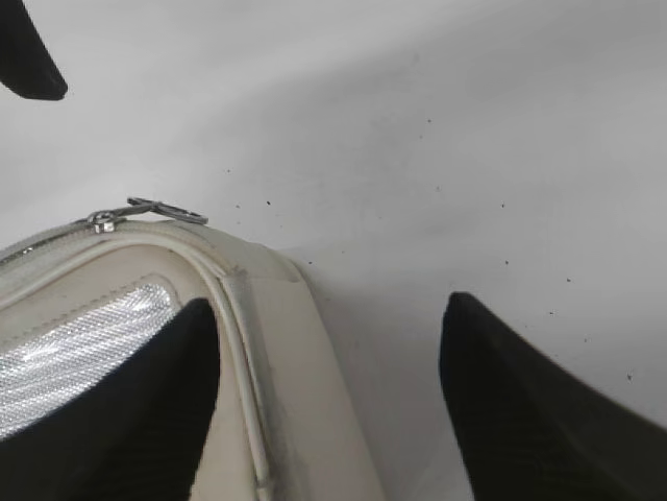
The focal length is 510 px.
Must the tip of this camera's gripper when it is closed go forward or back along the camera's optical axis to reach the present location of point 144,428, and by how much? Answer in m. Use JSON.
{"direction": "back", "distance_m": 0.044}

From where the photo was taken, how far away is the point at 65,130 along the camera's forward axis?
12.14 inches

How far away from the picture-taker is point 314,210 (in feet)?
0.92

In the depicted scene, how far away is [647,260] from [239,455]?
22.1 cm

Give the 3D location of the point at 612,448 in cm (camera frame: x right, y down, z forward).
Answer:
(3.4, 2.7, 6.4)

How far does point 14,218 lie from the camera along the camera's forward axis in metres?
0.31

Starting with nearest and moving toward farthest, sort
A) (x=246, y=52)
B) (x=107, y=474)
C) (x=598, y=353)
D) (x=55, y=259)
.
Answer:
1. (x=107, y=474)
2. (x=55, y=259)
3. (x=598, y=353)
4. (x=246, y=52)

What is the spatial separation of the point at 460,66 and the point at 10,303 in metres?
0.23

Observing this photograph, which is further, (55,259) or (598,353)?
(598,353)

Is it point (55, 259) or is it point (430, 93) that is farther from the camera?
point (430, 93)

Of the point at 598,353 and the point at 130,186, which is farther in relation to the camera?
the point at 130,186

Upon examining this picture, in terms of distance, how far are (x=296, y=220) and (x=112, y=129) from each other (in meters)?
0.12

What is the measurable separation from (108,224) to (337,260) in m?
0.15

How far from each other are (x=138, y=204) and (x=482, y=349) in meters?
0.25

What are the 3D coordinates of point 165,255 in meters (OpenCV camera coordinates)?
(-0.048, 0.007, 0.144)

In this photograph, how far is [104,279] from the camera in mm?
145

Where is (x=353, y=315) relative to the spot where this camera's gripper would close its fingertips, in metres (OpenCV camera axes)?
(0.011, 0.019, 0.151)

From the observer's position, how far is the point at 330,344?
27.0 centimetres

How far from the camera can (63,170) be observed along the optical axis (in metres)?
0.31

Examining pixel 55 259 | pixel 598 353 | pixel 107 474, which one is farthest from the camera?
pixel 598 353

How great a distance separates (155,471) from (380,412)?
0.652 feet

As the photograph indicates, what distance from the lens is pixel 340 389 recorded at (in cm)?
25.6

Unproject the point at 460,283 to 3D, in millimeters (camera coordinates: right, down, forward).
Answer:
(65, 27, 266)

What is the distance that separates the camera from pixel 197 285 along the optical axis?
5.58 inches

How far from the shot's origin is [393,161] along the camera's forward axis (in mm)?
278

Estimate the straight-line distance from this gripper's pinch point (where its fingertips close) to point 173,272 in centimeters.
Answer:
5.1

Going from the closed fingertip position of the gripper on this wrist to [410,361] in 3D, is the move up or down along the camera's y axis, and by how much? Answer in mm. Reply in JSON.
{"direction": "down", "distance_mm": 42}
